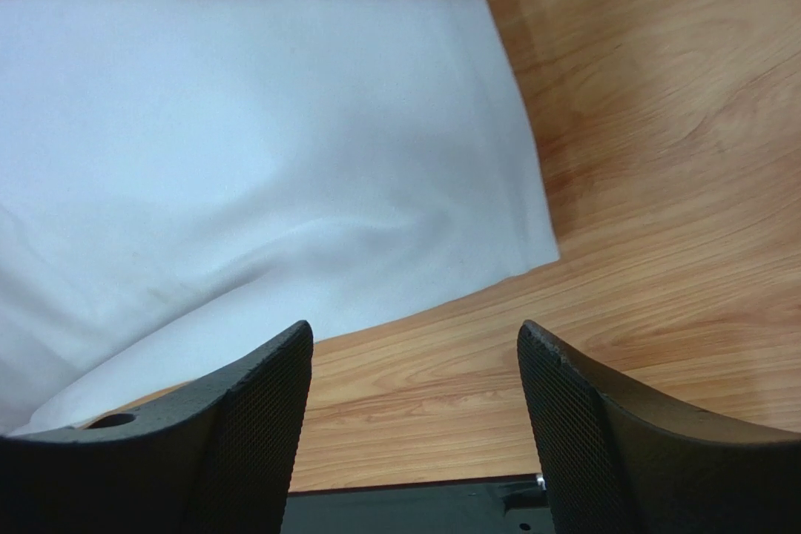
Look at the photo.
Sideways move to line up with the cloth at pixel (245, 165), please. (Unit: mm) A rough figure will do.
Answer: Left: 77 mm.
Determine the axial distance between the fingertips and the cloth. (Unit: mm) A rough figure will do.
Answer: 88 mm.
